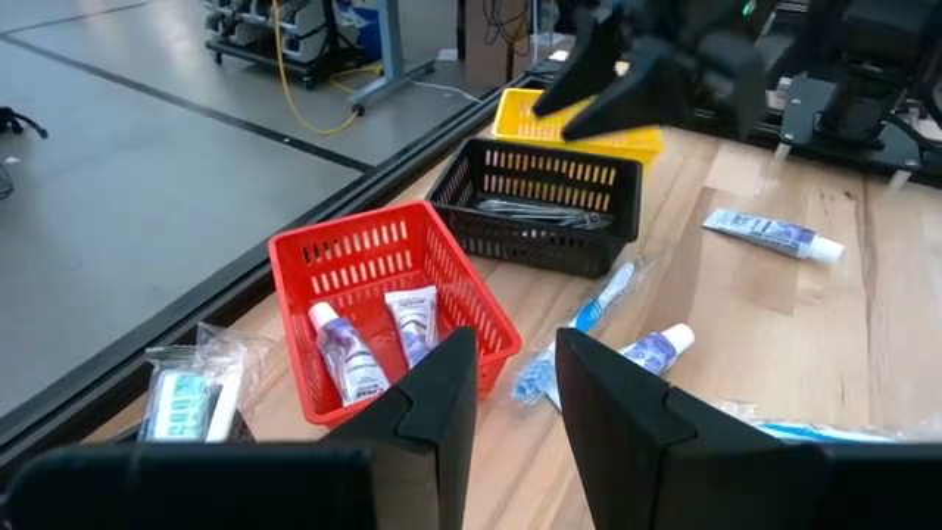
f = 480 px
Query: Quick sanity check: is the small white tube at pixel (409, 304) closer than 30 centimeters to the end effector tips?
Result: Yes.
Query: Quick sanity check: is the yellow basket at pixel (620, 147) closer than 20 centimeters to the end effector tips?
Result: No.
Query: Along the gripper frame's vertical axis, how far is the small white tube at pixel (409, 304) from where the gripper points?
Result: 7.6 centimeters down.
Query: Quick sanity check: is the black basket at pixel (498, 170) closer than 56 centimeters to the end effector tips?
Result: Yes.
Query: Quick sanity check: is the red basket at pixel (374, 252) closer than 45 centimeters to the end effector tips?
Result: Yes.
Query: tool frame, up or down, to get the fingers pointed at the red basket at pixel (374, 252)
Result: Down.
